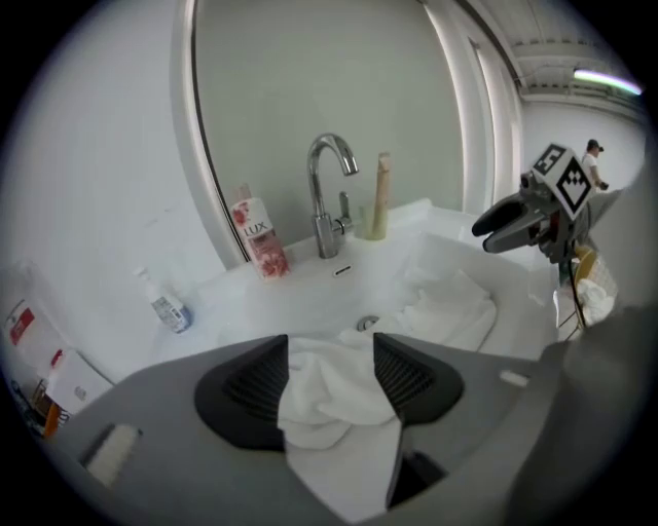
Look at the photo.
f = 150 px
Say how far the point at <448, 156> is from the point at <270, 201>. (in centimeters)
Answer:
Just about 110.1 cm.
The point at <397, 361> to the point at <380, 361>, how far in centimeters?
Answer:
My estimate is 2.0 cm.
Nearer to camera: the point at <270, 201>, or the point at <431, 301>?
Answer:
I'd say the point at <431, 301>.
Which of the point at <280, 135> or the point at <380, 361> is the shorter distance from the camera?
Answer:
The point at <380, 361> is closer.
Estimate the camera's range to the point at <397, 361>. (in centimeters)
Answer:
6.4 cm or so.
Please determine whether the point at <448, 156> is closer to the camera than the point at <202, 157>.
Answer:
no
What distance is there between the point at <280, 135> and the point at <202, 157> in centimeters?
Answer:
That's roughly 24.7 cm.
